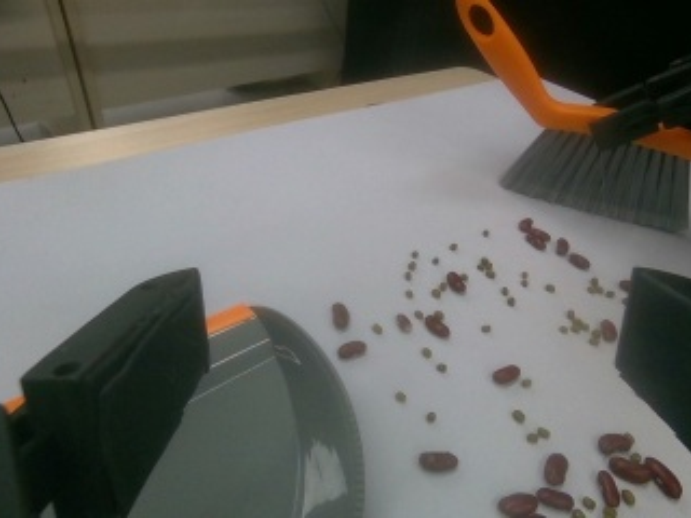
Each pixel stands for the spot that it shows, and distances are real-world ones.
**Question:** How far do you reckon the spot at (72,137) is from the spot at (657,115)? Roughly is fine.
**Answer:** 18 in

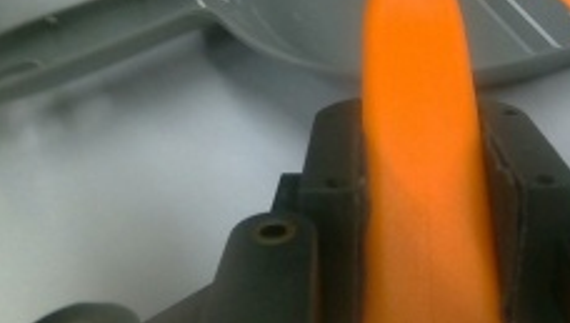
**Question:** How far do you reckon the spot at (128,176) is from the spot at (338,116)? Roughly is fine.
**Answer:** 5 in

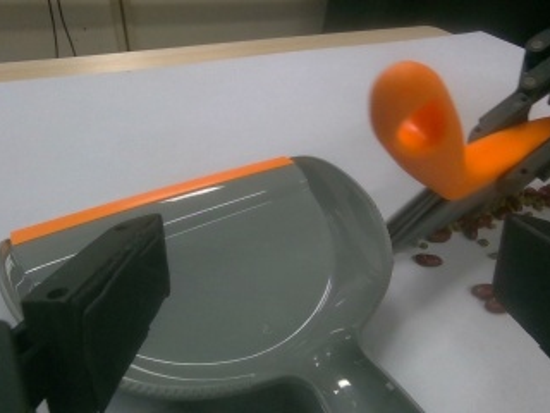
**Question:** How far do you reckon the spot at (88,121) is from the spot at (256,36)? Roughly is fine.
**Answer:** 60 in

